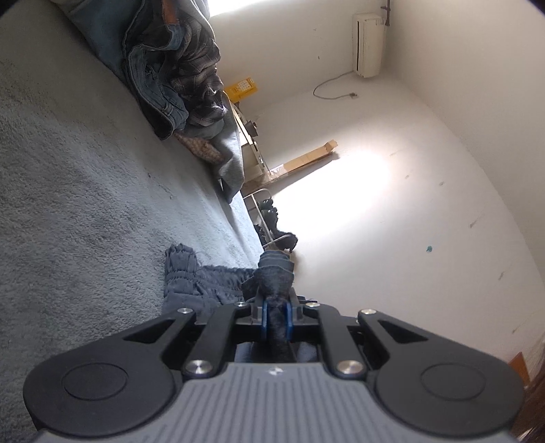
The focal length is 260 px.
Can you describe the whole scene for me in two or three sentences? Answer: A black gripper is seen at the bottom of a tilted, wide-angle view, with dark fabric between its fingers over a grey, fabric-like surface. More rumpled clothing, some of it looking like denim, is heaped on the far part of that surface. Pale, mostly bare walls with a bright glare fill the other side of the picture.
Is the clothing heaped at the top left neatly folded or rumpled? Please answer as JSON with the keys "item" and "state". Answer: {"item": "clothing heap at the top left", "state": "rumpled"}
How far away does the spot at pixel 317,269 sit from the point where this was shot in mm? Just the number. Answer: 1875
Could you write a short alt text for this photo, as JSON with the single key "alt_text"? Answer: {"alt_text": "Tilted wide-angle view of a black gripper at dark fabric on a grey surface, with rumpled clothes and a pale wall beyond"}
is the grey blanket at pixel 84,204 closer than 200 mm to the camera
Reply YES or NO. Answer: YES
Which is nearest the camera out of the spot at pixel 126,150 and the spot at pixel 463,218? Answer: spot at pixel 126,150
